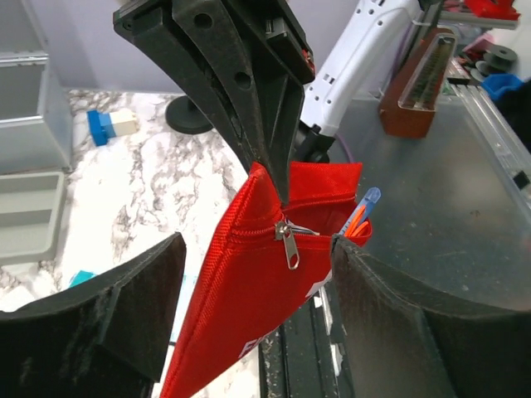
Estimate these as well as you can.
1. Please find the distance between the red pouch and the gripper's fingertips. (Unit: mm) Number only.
23
